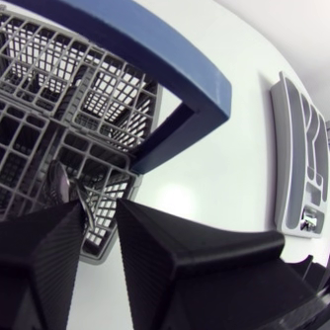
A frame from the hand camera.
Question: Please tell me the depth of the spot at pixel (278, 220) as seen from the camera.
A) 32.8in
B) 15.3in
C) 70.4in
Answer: B

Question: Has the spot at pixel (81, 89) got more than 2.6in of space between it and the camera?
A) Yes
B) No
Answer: A

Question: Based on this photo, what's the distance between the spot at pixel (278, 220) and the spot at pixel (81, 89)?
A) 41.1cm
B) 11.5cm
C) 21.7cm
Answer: A

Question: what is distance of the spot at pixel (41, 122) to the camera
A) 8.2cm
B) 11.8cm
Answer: B

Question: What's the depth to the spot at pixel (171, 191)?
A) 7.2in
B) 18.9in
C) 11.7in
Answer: C

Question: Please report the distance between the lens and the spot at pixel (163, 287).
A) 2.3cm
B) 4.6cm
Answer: B

